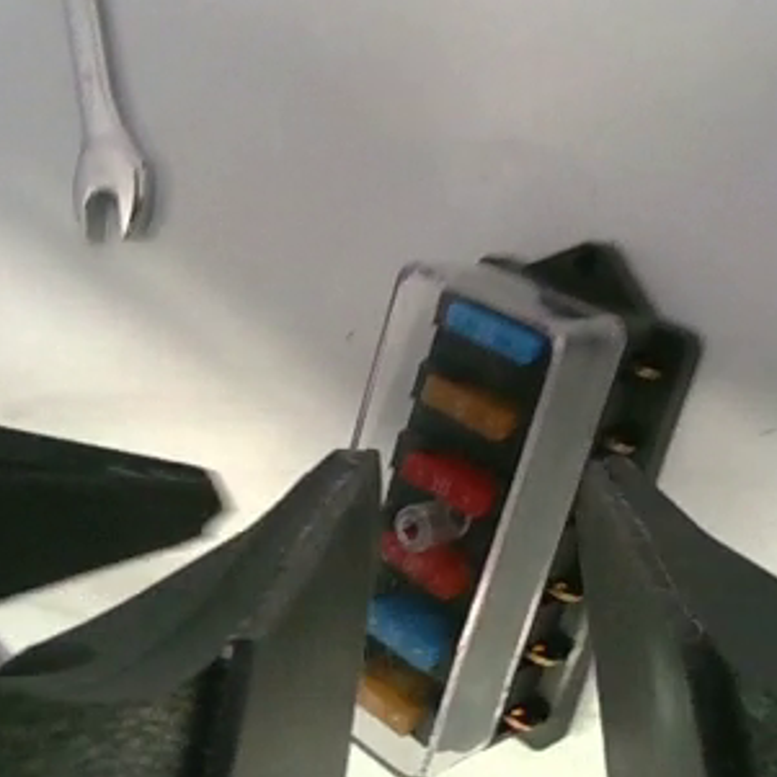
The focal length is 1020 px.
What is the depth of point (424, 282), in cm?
19.1
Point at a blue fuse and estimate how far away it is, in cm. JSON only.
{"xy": [476, 321], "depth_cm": 18.3}
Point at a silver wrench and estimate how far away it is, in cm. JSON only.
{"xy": [114, 171], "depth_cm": 29.1}
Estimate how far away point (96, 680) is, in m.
0.065
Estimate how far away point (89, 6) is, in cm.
29.9
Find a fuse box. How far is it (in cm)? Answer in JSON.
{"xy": [517, 370], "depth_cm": 17.9}
